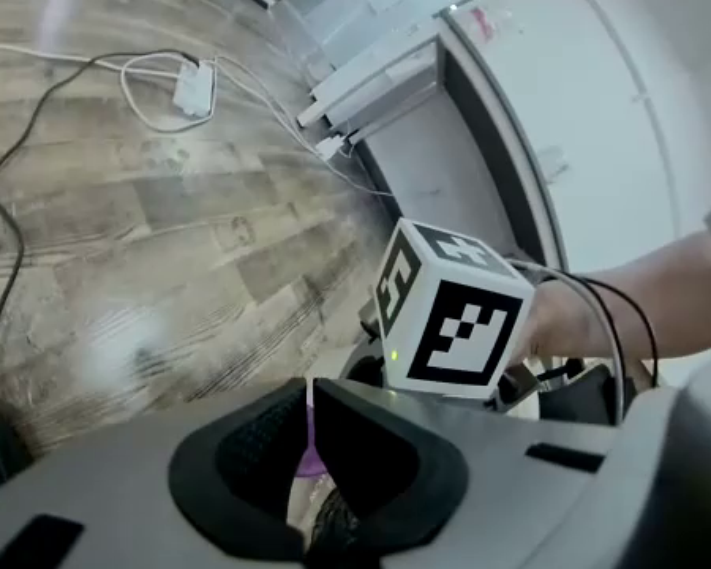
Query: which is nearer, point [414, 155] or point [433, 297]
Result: point [433, 297]
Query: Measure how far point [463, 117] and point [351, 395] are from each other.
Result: ~66.4 inches
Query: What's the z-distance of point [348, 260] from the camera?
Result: ~34.0 inches
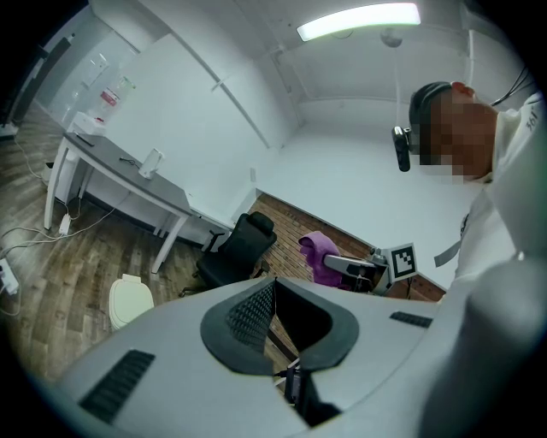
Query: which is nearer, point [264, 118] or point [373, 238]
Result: point [373, 238]
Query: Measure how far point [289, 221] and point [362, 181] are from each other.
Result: ~39.1 inches
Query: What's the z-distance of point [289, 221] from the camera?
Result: ~65.6 inches
